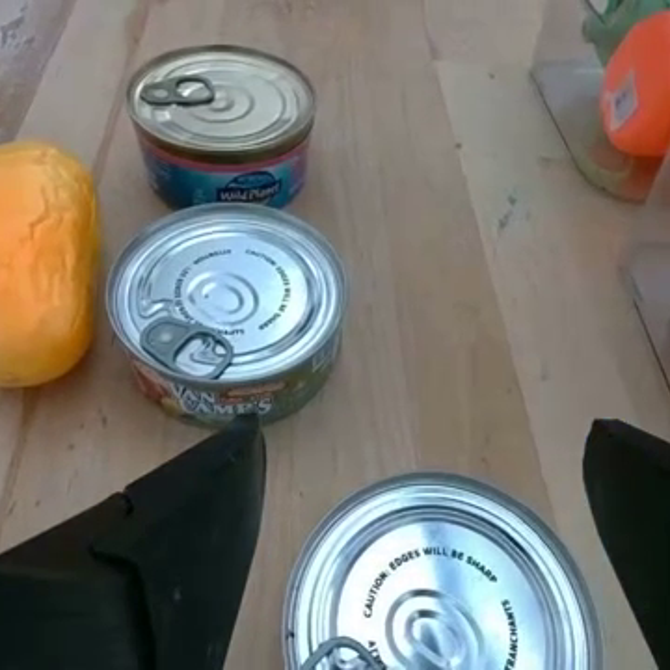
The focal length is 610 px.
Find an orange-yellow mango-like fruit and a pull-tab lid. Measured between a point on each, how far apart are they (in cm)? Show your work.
Orange-yellow mango-like fruit: at (12, 263), depth ~ 20.2 cm
Pull-tab lid: at (222, 99), depth ~ 27.5 cm
Difference in the image plane ~ 10.0 cm
Depth difference = 27.5 - 20.2 = 7.3 cm
Total distance = sqrt(difference in the image plane**2 + depth difference**2) = sqrt(10.0**2 + 7.3**2) = 12.4 cm
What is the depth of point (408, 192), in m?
0.315
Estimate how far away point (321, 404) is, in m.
0.233
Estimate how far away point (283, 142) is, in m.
0.265
